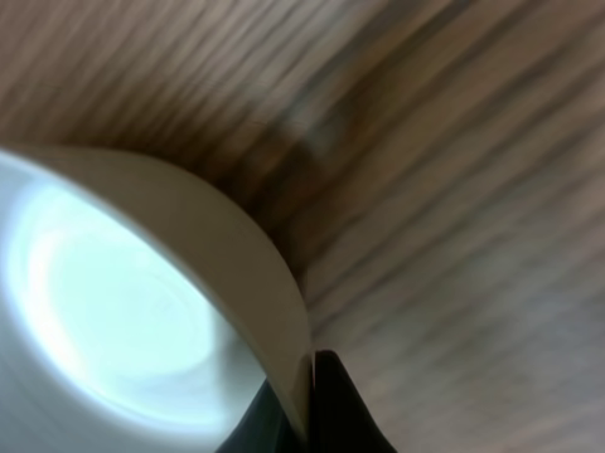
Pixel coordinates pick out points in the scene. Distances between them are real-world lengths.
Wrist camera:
> What distance separates the spot at (538, 24) from the spot at (359, 139)?
4.6 centimetres
> From the viewpoint of this shot, is the spot at (396, 83) under 5 centimetres away? Return a boolean.
False
> Compute the norm of the vector from the spot at (293, 239) to the spot at (396, 83).
5.0 centimetres
